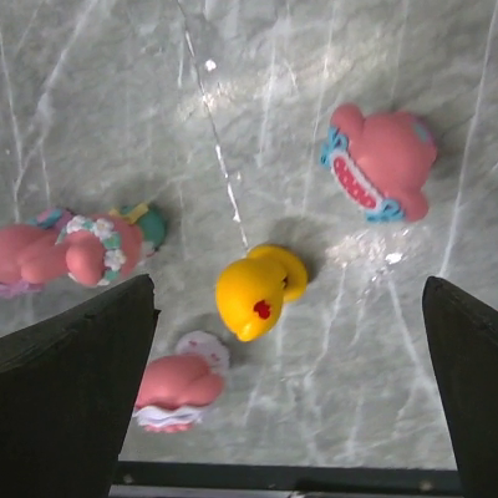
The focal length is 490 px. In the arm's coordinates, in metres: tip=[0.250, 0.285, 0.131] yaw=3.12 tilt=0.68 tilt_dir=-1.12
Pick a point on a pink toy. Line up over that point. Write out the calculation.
Pink toy: at (380, 156)
Going straight down, the gripper lands at: (376, 205)
Gap right in the image ≈ 0.013 m
Gap up in the image ≈ 0.033 m
Image right, in the arm's axes = (cos(yaw), sin(yaw)) = (cos(3.12), sin(3.12)) = (-1.000, 0.022)
Image up, in the arm's axes = (-sin(yaw), cos(yaw)) = (-0.022, -1.000)
Move = gap right × image right + gap up × image up = 0.013 × (-1.000, 0.022) + 0.033 × (-0.022, -1.000) = (-0.014, -0.033) m
New position = tip + move = (0.250, 0.285) + (-0.014, -0.033) = (0.236, 0.252) m
Length of the move = √((-0.014)² + (-0.033)²) = 0.036 m
Lined up already (within 0.02 m)? 0.036 ≥ 0.02, so no
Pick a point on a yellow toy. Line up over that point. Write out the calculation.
Yellow toy: at (255, 286)
Going straight down, the gripper lands at: (376, 205)
Gap right in the image ≈ -0.045 m
Gap up in the image ≈ -0.033 m
Image right, in the arm's axes = (cos(yaw), sin(yaw)) = (cos(3.12), sin(3.12)) = (-1.000, 0.022)
Image up, in the arm's axes = (-sin(yaw), cos(yaw)) = (-0.022, -1.000)
Move = gap right × image right + gap up × image up = -0.045 × (-1.000, 0.022) + (-0.033) × (-0.022, -1.000) = (0.046, 0.032) m
New position = tip + move = (0.250, 0.285) + (0.046, 0.032) = (0.296, 0.317) m
Length of the move = √(0.046² + 0.032²) = 0.056 m
Lined up already (within 0.02 m)? 0.056 ≥ 0.02, so no
